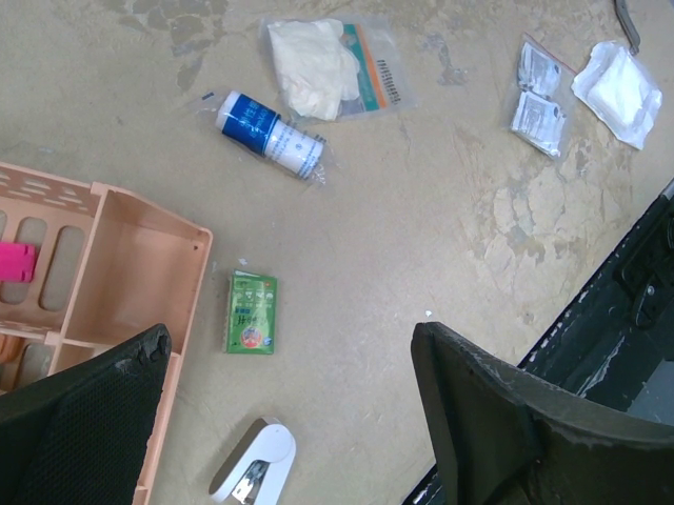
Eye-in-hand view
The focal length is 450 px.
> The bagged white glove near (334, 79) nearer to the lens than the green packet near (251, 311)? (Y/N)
N
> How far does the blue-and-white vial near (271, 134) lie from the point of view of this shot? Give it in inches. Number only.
13.2
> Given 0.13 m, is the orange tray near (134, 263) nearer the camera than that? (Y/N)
N
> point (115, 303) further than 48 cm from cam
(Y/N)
N
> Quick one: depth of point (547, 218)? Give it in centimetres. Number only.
45.6
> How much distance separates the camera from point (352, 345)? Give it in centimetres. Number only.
36.6
